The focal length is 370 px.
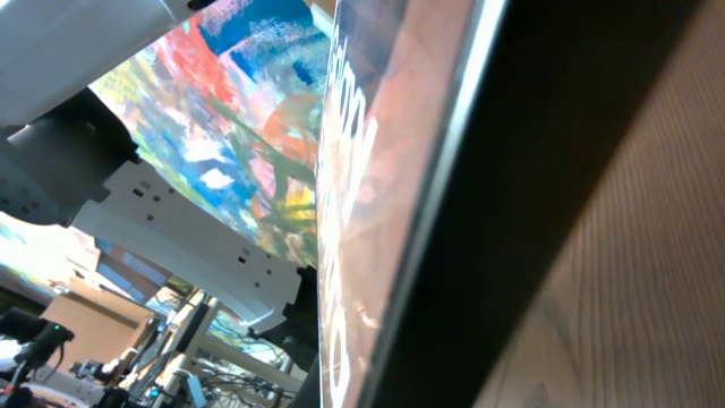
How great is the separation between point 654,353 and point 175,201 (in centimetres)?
38.5

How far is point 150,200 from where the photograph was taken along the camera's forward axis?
1.021 ft

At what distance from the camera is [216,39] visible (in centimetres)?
86.6

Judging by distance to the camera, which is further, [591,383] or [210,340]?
[210,340]

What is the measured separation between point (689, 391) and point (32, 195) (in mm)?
451

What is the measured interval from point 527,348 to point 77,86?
400 mm

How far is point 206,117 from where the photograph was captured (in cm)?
108.3

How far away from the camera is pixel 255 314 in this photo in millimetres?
354

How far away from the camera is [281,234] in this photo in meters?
1.48

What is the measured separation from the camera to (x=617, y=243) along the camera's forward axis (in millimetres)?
308

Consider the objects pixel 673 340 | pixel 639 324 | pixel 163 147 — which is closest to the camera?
pixel 673 340

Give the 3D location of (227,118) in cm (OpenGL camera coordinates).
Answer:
(-38.1, 24.2, -106.1)

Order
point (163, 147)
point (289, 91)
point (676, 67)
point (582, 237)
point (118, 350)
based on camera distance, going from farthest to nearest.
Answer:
1. point (118, 350)
2. point (163, 147)
3. point (289, 91)
4. point (676, 67)
5. point (582, 237)

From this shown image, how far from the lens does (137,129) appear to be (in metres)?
1.23

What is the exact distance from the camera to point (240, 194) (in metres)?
1.34

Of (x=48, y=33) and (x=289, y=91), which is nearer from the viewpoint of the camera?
(x=48, y=33)

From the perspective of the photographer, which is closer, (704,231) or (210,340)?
(704,231)

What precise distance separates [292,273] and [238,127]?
808 mm

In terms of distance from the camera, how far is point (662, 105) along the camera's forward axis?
349 mm

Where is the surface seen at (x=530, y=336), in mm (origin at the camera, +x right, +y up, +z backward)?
(152, -119, -324)

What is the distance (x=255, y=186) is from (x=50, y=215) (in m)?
1.02

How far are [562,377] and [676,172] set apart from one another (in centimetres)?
19.3

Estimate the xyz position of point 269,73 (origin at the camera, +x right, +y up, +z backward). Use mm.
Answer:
(-219, 314, -893)
